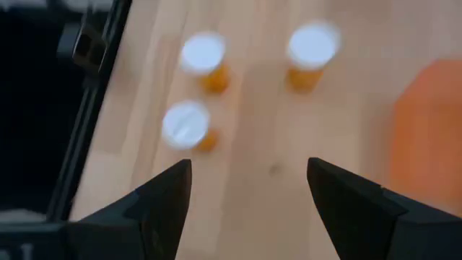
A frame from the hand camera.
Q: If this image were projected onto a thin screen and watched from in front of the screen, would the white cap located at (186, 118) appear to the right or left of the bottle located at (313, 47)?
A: left
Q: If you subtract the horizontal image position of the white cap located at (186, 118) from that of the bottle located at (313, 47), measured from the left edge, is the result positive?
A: yes
